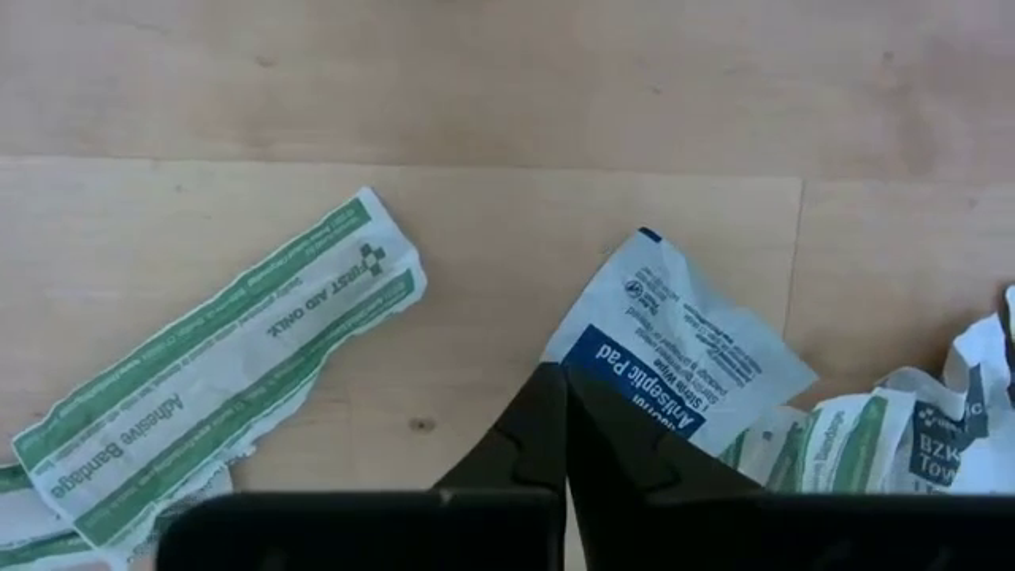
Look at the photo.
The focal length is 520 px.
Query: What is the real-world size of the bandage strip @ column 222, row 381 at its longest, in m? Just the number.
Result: 0.087
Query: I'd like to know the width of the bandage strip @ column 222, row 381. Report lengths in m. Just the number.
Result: 0.029
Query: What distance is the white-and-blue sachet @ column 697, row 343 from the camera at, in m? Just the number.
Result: 0.116
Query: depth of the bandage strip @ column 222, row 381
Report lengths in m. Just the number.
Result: 0.102
